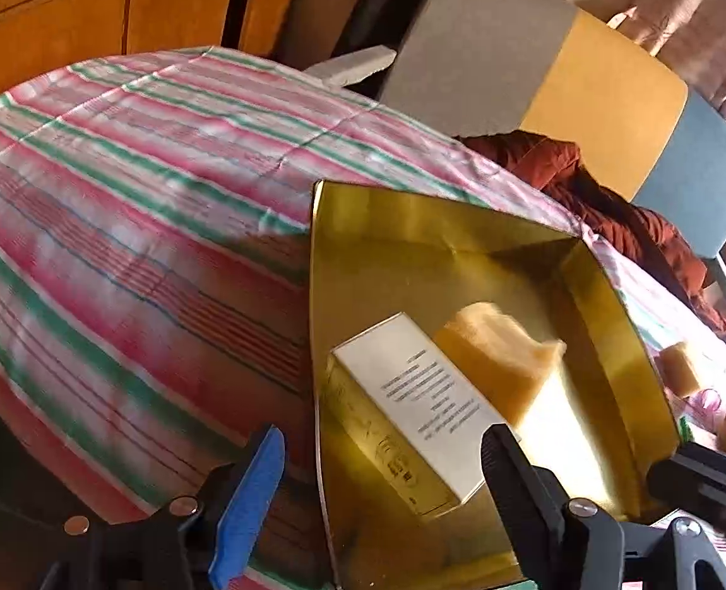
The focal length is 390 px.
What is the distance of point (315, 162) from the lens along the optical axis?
1.283 ft

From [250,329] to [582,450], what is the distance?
259 mm

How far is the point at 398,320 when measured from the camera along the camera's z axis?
0.208 meters

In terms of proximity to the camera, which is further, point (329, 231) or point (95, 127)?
point (95, 127)

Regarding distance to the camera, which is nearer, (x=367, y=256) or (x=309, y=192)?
(x=367, y=256)

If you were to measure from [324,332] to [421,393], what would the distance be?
97 mm

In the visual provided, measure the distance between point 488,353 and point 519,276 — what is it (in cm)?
16.7

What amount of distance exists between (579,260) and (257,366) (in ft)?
1.035

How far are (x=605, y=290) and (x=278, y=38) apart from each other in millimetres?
1331

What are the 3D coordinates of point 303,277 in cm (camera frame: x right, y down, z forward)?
(-4.4, -1.3, 28.4)

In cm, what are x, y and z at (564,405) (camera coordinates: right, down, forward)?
(16.0, 8.6, 27.0)

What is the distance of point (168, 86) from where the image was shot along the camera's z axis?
0.449m

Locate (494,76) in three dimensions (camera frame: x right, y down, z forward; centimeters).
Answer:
(32.9, -57.4, 84.9)

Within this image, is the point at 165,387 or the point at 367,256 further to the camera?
the point at 367,256

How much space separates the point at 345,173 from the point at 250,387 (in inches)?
9.98

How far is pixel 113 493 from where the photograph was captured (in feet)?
0.508

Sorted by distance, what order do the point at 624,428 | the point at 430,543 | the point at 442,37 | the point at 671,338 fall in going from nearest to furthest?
the point at 430,543 → the point at 624,428 → the point at 671,338 → the point at 442,37

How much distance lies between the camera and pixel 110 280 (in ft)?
0.772

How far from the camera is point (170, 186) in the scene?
31.4 cm

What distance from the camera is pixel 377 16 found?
2.971 ft

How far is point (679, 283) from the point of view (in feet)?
1.720

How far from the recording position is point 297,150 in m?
0.400

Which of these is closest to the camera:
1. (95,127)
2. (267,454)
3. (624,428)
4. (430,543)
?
(267,454)
